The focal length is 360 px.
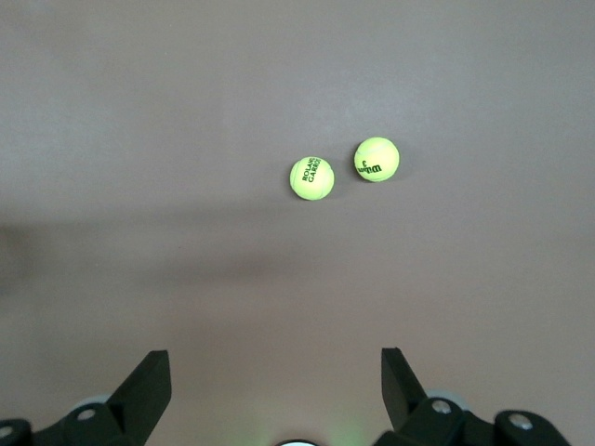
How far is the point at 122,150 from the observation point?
1.950 feet

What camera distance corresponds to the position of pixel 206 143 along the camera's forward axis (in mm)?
591

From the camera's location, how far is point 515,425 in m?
0.094

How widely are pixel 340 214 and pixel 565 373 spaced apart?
51.8 centimetres

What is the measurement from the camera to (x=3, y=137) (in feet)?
1.947

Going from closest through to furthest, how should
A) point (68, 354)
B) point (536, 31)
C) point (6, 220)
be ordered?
point (536, 31) < point (6, 220) < point (68, 354)

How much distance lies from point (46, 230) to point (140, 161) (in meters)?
0.214

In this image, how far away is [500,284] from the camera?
629 mm

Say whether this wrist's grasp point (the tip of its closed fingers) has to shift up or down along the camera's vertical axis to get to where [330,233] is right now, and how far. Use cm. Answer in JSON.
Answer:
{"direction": "up", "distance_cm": 4.4}

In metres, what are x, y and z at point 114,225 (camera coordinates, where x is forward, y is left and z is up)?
(0.620, 0.320, -0.001)

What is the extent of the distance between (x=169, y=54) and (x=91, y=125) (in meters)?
0.175

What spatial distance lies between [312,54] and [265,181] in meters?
0.214

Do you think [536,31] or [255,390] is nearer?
[536,31]

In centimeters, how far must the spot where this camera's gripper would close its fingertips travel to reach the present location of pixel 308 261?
46.4

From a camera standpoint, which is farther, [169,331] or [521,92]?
[169,331]

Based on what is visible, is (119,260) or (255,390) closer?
(119,260)

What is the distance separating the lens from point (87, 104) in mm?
581

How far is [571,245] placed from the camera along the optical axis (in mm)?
612

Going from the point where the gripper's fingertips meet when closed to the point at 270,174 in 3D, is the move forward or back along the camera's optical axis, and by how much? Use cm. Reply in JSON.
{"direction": "forward", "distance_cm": 43.5}

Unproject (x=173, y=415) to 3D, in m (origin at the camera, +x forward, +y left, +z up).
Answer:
(0.693, 0.245, -0.372)

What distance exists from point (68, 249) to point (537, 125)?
2.692 feet

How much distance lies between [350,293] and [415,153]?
0.262 metres

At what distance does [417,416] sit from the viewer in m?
0.102

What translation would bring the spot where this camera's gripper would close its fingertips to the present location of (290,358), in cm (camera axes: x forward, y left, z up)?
(50.0, 0.6, -18.8)

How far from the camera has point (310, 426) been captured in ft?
2.272

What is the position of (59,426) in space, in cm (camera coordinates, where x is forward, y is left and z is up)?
(10.1, 6.8, -5.7)

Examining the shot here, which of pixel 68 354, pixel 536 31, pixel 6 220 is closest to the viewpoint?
pixel 536 31
